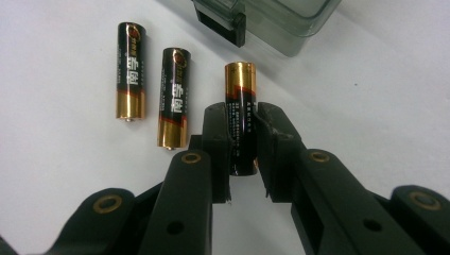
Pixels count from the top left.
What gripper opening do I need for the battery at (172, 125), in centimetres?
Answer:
1.3 cm
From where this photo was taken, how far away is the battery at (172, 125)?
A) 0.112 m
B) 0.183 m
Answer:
A)
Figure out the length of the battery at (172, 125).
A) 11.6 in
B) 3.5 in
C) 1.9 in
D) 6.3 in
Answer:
C)
